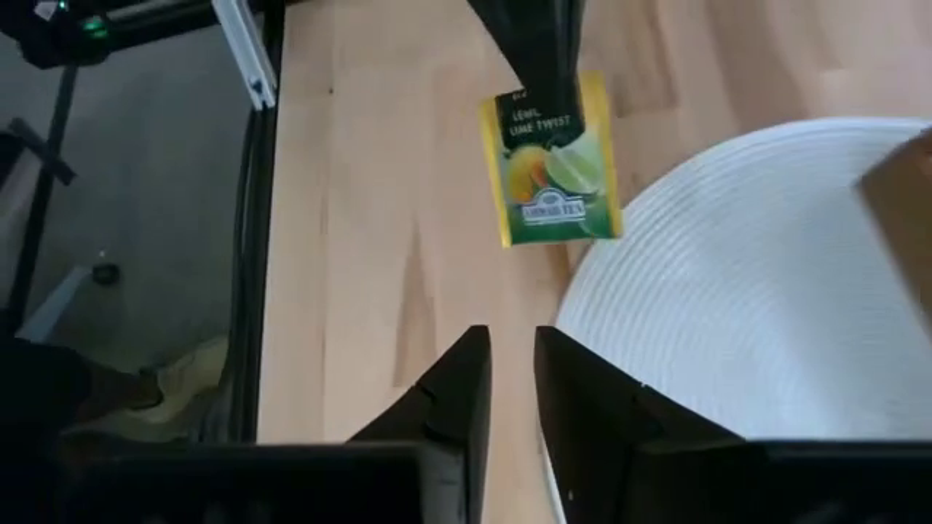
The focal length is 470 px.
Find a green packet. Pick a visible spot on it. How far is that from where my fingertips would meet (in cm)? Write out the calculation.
Where the fingertips would meet: pixel (521, 342), depth ≈ 10.9 cm
Green packet: pixel (548, 150), depth ≈ 21.6 cm
Forward = object depth − fingertip depth = 21.6 − 10.9 = 10.7 cm
Right of the fingertips ≈ 2.3 cm
Down from the fingertips ≈ -7.0 cm
Total distance = √(forward² + right² + down²) = √(10.7² + 2.3² + (-7.0)²) = 13.0 cm
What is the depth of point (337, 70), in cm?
39.8
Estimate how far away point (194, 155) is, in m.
1.48
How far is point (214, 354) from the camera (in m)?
1.22
